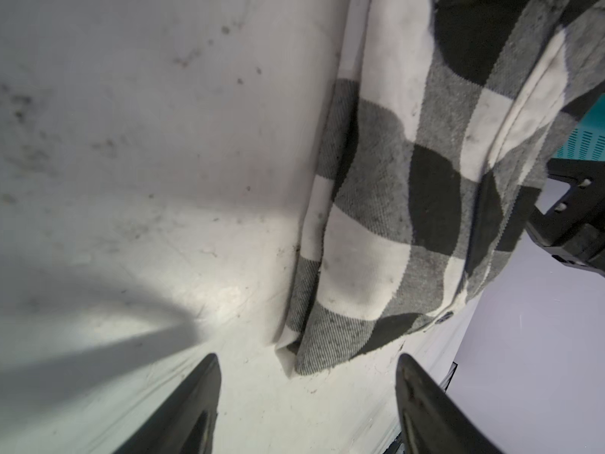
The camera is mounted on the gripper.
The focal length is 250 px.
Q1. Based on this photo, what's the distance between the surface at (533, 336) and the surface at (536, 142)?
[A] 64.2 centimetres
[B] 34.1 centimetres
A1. [A] 64.2 centimetres

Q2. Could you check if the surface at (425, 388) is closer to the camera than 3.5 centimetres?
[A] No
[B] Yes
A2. [A] No

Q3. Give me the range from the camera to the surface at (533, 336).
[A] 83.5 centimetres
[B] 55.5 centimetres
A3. [B] 55.5 centimetres

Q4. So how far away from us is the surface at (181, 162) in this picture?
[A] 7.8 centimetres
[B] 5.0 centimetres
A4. [A] 7.8 centimetres

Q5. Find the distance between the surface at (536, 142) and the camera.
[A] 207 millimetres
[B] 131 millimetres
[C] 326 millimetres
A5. [B] 131 millimetres

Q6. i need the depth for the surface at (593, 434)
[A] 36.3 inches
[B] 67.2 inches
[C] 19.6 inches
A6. [C] 19.6 inches

